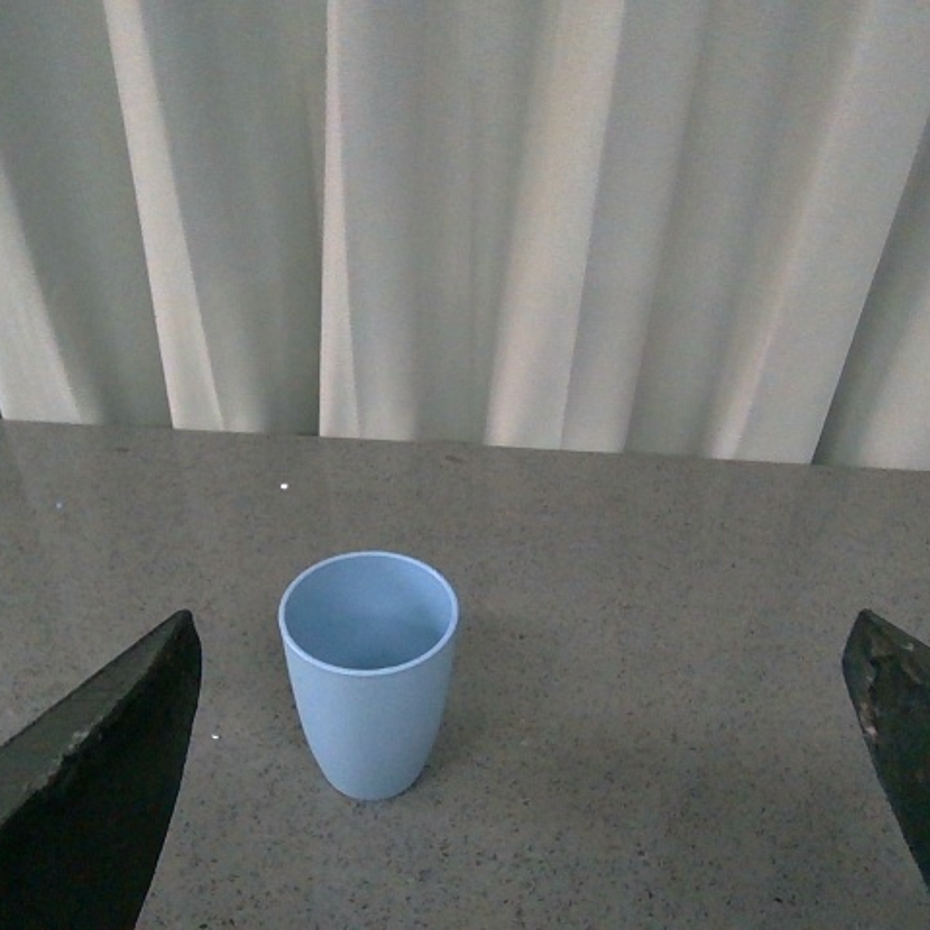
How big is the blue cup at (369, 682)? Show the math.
Physical size: about 11.9 cm
Edge pixels: (369, 553), (369, 799)
Apparent size = 799 - 553 = 246 px
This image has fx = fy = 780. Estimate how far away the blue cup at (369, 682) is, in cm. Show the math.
Depth = focal length * physical size / apparent size = 780 * 11.9 / 246 = 37.7 cm
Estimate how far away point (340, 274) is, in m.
0.589
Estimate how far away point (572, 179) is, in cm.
54.6
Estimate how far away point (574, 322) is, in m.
0.615
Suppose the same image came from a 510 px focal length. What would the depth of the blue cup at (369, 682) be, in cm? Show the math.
Depth = focal length * physical size / apparent size = 510 * 11.9 / 246 = 24.7 cm
